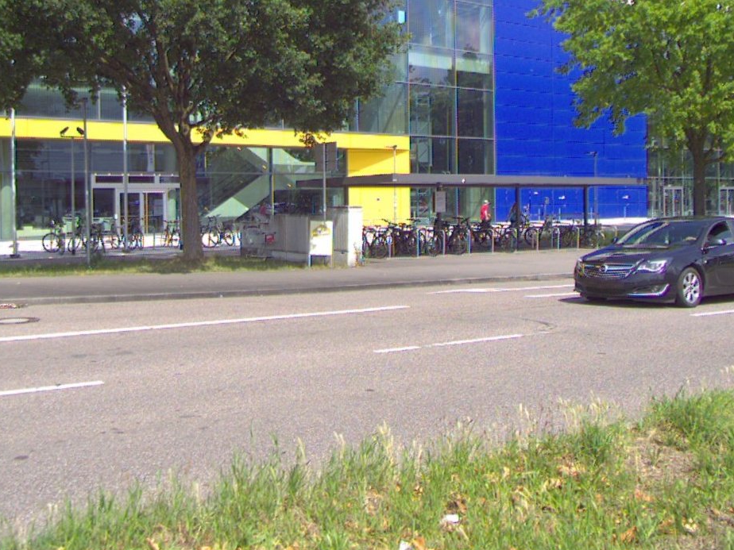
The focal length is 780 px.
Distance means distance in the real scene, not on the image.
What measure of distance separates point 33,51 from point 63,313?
7257 millimetres

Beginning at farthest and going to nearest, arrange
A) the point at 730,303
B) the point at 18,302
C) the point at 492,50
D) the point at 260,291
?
1. the point at 492,50
2. the point at 260,291
3. the point at 730,303
4. the point at 18,302

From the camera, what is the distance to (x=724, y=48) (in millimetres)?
33332

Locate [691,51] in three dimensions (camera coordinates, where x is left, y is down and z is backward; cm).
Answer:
(-1382, -943, -3599)

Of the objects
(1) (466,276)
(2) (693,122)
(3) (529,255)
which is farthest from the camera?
(2) (693,122)

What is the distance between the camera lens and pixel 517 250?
2724cm

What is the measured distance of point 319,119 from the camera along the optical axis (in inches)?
895

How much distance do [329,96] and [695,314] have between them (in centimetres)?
1337

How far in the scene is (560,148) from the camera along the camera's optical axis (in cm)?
5603

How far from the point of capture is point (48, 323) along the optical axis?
9.42 meters

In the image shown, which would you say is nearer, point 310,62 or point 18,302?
point 18,302

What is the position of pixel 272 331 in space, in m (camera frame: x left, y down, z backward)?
(1.11, 0.62, -8.98)

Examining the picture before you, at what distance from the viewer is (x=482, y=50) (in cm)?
5057

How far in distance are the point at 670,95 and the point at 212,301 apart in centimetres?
2367

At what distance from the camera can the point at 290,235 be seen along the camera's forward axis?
23.6 meters

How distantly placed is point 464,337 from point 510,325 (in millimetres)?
1382

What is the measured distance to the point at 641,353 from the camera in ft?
25.6

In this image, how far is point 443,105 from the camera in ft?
203

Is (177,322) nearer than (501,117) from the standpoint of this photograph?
Yes

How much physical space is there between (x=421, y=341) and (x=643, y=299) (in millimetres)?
6088

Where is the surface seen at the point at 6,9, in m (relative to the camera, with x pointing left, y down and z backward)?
(7.28, -5.16, -14.61)

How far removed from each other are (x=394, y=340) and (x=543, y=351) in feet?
4.87
